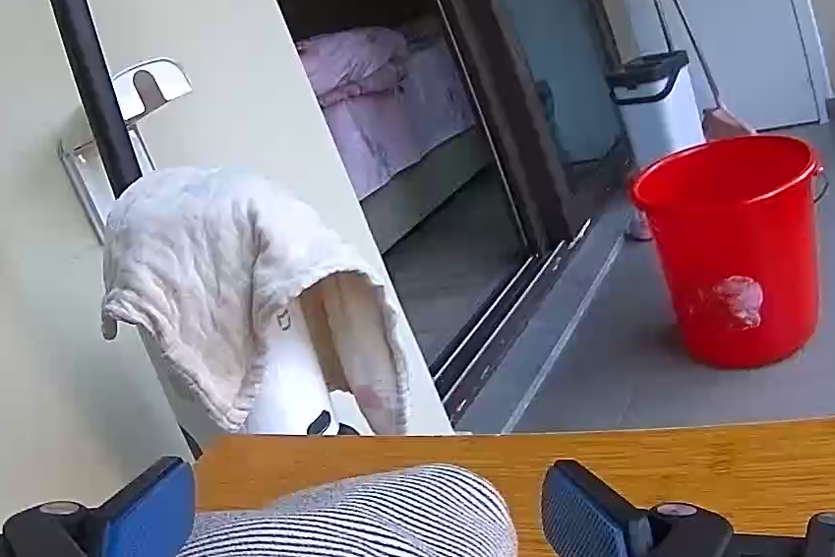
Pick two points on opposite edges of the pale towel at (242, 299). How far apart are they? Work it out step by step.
Real span ≈ 21.0 cm
Opposite edges: (104, 298), (394, 302)
Span in pixels = √((394 - 104)² + (302 - 298)²) = 290 px
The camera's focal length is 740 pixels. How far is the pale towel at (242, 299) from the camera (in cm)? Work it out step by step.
Depth = focal length · real span / span in pixels = 740 · 21.0 / 290 = 53.6 cm
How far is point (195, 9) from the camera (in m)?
0.823
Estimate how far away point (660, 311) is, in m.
1.447
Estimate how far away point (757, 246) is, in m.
1.032
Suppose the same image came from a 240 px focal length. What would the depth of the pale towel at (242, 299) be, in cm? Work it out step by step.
Depth = focal length · real span / span in pixels = 240 · 21.0 / 290 = 17.4 cm
